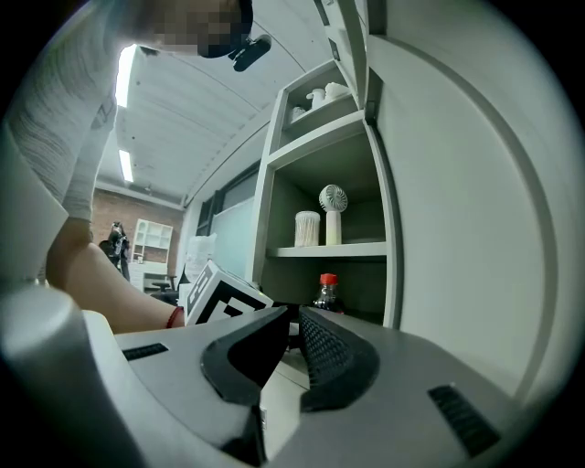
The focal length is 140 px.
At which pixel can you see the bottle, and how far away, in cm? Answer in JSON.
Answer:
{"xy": [327, 291], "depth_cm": 22.9}

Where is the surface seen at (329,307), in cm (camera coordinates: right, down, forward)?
(5.8, 12.0, 21.4)

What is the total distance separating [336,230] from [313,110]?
16.11 inches

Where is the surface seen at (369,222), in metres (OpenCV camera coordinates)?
(0.304, -0.057, 0.521)

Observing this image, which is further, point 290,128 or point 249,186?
point 249,186

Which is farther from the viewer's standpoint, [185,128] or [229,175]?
[229,175]

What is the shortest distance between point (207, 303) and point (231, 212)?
2.275 meters

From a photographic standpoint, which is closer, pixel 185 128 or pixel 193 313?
pixel 193 313

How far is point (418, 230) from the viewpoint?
0.099 metres

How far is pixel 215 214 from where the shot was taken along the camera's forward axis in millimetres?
2637

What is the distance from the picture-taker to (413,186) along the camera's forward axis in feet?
0.327

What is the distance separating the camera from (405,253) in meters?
0.128

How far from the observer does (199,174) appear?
2504 millimetres

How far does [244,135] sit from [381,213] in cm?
197.5

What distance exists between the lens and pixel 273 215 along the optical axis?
1.200 ft

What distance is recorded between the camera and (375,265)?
490 millimetres

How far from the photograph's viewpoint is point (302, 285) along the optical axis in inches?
18.08

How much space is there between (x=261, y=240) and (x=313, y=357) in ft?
0.821
